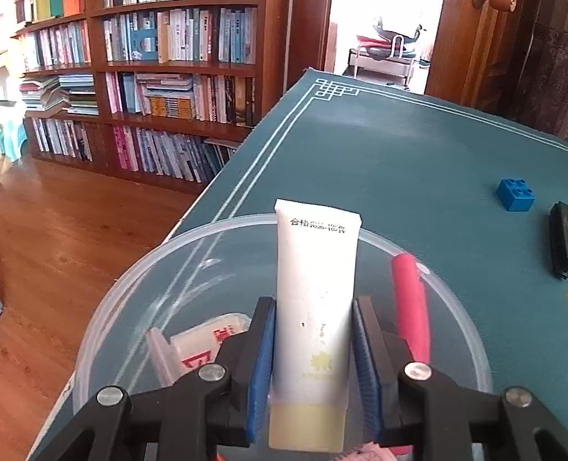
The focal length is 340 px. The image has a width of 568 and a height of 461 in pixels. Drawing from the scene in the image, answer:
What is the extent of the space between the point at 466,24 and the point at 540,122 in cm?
37.8

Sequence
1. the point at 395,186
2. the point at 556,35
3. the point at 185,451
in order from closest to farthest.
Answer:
the point at 185,451 < the point at 395,186 < the point at 556,35

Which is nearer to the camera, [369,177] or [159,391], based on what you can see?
[159,391]

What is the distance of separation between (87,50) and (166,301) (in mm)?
1525

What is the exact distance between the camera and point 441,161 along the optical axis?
362 mm

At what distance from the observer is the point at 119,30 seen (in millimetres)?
1107

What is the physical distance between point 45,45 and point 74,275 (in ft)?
3.941

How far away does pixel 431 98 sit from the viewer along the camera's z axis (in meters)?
0.511

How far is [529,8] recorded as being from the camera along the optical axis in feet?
2.019

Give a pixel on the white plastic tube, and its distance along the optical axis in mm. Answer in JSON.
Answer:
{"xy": [314, 319], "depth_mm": 108}

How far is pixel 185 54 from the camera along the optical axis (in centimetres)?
112.0

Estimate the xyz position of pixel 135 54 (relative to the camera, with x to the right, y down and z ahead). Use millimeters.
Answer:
(-617, -703, 1157)

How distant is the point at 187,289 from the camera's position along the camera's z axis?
0.218m

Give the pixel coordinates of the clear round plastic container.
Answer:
(464, 341)

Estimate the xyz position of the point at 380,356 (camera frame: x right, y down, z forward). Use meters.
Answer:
(0.025, 0.034, 0.084)

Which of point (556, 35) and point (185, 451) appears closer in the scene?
point (185, 451)

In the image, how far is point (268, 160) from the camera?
0.348m

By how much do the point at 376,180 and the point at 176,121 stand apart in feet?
3.854

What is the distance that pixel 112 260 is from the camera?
3.807ft
